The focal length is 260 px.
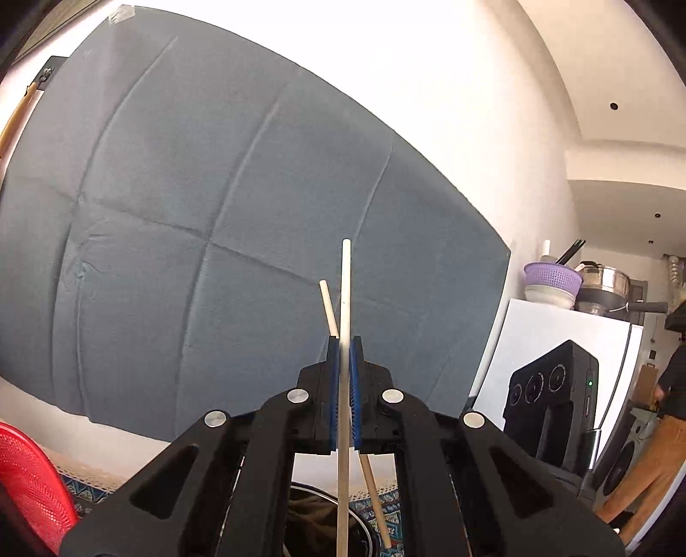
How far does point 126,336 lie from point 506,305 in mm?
979

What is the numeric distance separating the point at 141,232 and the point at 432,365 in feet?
1.991

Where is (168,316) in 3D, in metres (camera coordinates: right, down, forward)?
(-0.213, 0.046, 0.271)

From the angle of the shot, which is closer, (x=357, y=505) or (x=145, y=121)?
(x=145, y=121)

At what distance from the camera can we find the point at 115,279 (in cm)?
22.9

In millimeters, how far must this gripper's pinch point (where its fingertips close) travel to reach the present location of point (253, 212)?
248

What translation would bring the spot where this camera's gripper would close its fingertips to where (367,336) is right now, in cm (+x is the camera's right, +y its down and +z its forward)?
(4.5, 6.2, 31.1)

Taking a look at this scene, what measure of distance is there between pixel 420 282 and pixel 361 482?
402 millimetres

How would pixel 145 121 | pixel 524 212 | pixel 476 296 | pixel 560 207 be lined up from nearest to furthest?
pixel 145 121 → pixel 476 296 → pixel 524 212 → pixel 560 207

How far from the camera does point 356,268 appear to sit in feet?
1.355

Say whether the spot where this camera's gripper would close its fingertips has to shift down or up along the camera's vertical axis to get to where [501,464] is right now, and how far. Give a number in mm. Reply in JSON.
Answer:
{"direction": "down", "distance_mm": 16}

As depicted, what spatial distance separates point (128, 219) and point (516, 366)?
98.1cm

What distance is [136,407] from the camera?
0.250 m

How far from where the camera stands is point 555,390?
108mm

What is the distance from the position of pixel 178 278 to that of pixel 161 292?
0.029 m

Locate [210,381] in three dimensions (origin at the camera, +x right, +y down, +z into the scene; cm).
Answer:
(-17.9, 14.0, 30.9)

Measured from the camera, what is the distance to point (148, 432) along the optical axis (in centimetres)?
26.0

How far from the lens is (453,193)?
1.732 feet

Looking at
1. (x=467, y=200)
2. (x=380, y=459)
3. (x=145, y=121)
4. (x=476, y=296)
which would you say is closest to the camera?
(x=145, y=121)

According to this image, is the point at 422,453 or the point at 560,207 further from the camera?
the point at 560,207

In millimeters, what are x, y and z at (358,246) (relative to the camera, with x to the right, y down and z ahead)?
(27, -52, 410)

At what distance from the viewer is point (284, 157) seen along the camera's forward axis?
32.7cm

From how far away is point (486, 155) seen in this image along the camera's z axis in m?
0.594

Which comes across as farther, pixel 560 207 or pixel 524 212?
pixel 560 207

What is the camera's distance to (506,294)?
755 mm

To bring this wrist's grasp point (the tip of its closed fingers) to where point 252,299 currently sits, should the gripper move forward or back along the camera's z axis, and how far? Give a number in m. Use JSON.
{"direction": "forward", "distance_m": 0.199}
